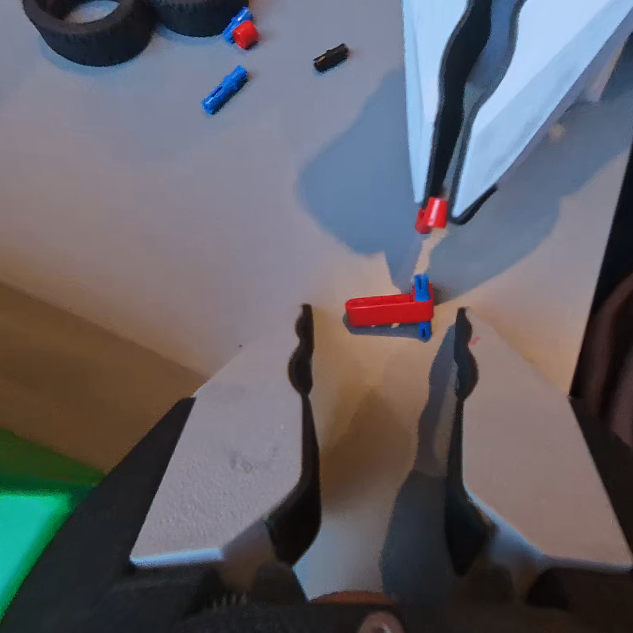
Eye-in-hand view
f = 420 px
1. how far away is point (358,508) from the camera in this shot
13.5 cm.
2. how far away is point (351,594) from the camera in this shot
12.6 cm.
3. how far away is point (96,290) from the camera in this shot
16.7 cm.
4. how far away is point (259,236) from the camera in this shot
17.0 cm.
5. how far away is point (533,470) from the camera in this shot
6.8 cm.
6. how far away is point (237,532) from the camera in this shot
6.6 cm.
